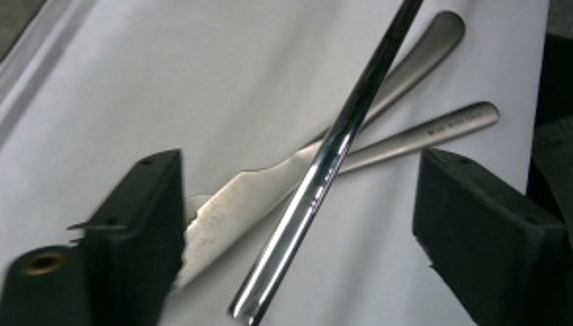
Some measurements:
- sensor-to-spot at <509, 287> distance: 71mm
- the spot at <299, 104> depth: 200mm
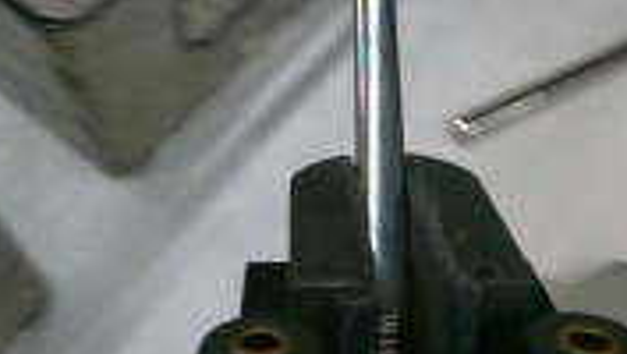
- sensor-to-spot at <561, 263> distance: 230mm
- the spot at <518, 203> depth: 239mm
